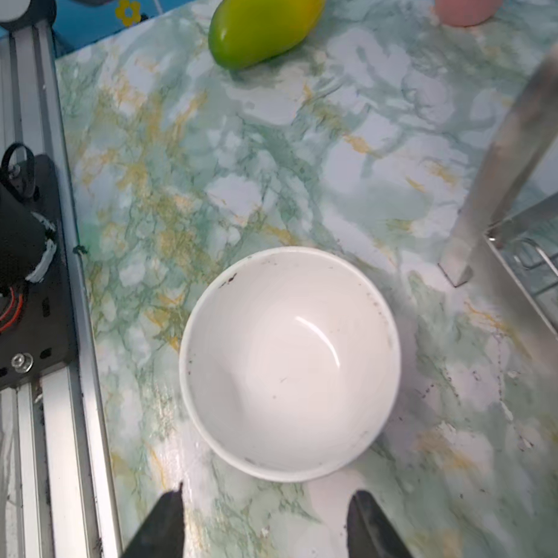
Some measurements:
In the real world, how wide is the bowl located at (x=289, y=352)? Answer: Roughly 116 mm.
